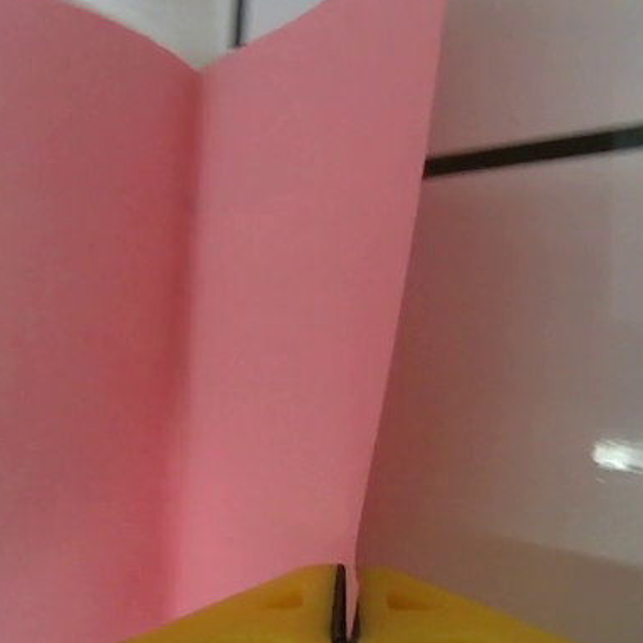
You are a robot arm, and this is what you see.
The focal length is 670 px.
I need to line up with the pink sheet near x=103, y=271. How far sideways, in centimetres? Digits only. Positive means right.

-5.3

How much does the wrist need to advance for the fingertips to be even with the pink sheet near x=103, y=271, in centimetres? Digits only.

7.0

